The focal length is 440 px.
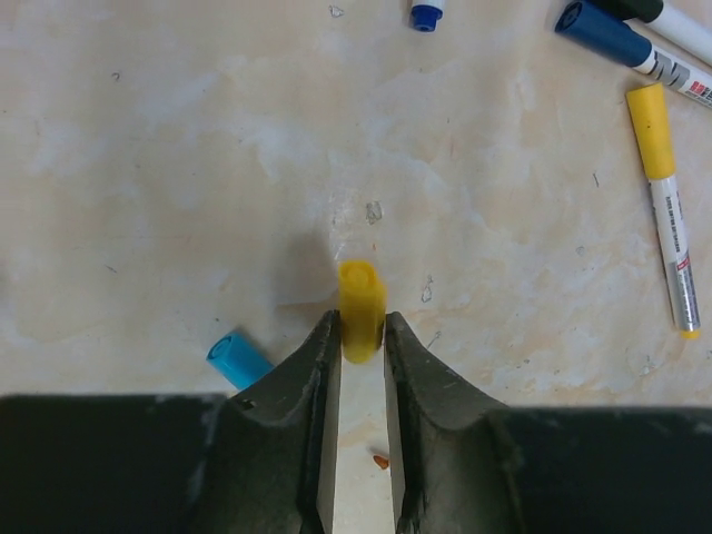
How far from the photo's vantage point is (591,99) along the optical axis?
0.17 m

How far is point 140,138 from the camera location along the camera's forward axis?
0.384 feet

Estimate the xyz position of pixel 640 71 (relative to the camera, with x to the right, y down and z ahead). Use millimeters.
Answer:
(114, -80, 176)

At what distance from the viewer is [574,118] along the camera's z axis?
0.567ft

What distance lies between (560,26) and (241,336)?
0.16 m

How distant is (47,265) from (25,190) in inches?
0.79

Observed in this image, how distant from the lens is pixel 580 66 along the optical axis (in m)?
0.17

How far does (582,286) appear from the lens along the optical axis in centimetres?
19.9

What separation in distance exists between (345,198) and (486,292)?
0.07 meters

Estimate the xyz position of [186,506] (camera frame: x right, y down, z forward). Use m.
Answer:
(-0.013, 0.017, 0.031)

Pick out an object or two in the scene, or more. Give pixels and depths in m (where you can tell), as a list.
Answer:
- yellow cap (362, 313): 0.134 m
- yellow-capped pen (664, 200): 0.193 m
- dark-blue cap (425, 15)
- light-blue cap (239, 358): 0.135 m
- blue-capped pen (623, 38): 0.159 m

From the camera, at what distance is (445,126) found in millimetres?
152

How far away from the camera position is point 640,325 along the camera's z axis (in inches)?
8.81

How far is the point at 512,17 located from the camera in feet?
0.50

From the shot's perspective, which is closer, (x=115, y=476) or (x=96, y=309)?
(x=115, y=476)

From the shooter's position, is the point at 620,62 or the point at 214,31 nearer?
the point at 214,31

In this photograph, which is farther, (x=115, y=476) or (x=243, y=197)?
(x=243, y=197)

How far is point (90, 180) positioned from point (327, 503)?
102 millimetres
